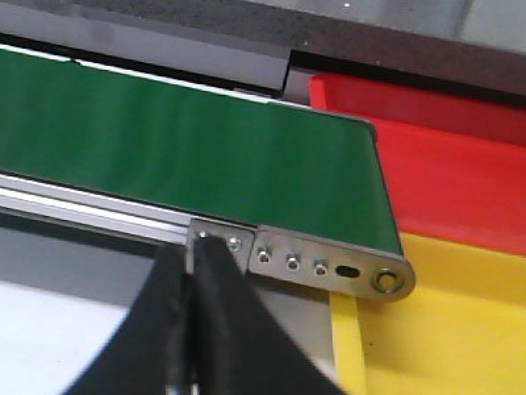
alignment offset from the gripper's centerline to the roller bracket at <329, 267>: 2.6 inches right, then 4.5 inches down.
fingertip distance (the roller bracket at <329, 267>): 8.8 inches.
